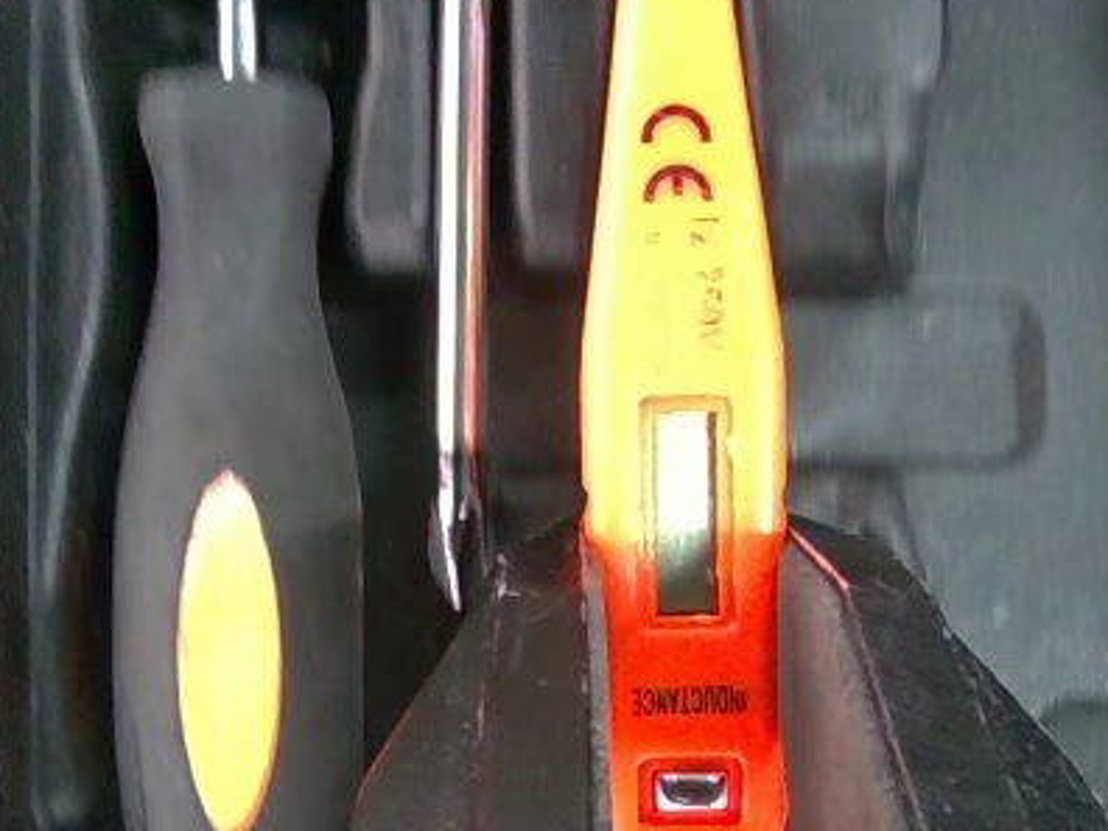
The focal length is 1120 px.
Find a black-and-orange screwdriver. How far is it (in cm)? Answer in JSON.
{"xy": [242, 507], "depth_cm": 9.4}
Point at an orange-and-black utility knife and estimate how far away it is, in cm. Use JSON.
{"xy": [684, 356], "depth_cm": 9.1}
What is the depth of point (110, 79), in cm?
10.1
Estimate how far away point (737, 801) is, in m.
0.092
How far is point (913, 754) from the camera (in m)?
0.065
